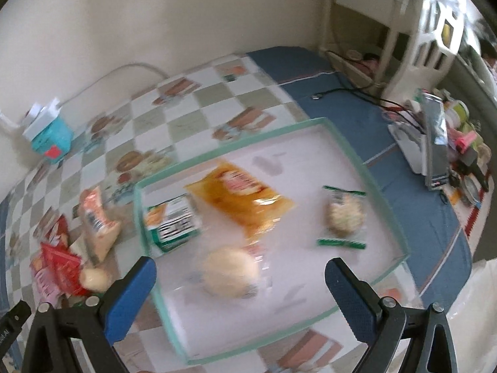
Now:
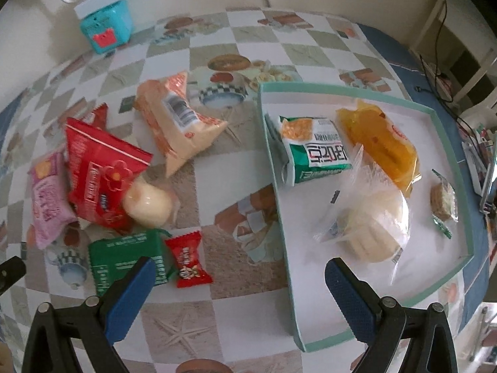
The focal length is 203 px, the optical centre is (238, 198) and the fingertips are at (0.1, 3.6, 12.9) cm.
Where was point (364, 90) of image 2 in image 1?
[230, 143]
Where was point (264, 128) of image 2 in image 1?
[136, 221]
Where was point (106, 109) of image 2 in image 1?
[64, 218]
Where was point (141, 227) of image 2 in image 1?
[94, 292]
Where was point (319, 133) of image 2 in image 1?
[171, 213]
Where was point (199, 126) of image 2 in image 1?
[103, 230]
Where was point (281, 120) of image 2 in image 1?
[148, 210]
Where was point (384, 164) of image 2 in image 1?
[233, 215]
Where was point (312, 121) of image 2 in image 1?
[167, 204]
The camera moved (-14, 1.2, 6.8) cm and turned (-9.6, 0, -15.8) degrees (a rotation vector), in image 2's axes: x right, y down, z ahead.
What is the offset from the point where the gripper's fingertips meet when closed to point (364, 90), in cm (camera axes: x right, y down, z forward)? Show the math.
Same point in image 1: (230, 143)
Lens distortion: too large to triangulate
Depth ≈ 17.3 cm
Right of the camera ≈ 14.3 cm
Down from the camera ≈ -12.2 cm
From the fingertips = (right, down, depth) - fingertips = (14.3, -12.2, 17.3) - (0.1, 3.6, 12.9) = (14.2, -15.8, 4.4) cm
Between the fingers? no
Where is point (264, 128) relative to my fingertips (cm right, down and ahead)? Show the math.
Same point in image 1: (136, 221)
Lens distortion: too large to triangulate
Depth ≈ 15.2 cm
Right of the camera ≈ 2.0 cm
Down from the camera ≈ -5.5 cm
From the fingertips = (right, down, depth) - fingertips = (2.0, -5.5, 15.2) - (0.1, 3.6, 12.9) = (1.9, -9.1, 2.3) cm
Between the fingers? no
